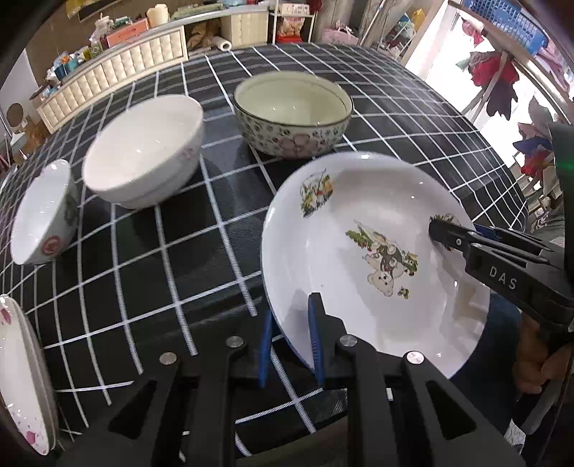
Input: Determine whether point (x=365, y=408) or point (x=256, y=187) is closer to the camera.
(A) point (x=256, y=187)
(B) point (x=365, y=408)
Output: (B) point (x=365, y=408)
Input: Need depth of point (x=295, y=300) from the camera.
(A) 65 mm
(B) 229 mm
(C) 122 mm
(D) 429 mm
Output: (C) 122 mm
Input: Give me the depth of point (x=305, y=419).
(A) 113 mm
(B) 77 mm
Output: (A) 113 mm
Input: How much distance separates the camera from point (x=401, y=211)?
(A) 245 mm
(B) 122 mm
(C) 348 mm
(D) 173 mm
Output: (D) 173 mm
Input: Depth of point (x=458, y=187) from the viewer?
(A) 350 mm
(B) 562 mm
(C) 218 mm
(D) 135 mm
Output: (C) 218 mm
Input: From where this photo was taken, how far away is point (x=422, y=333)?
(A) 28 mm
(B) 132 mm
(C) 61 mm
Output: (B) 132 mm
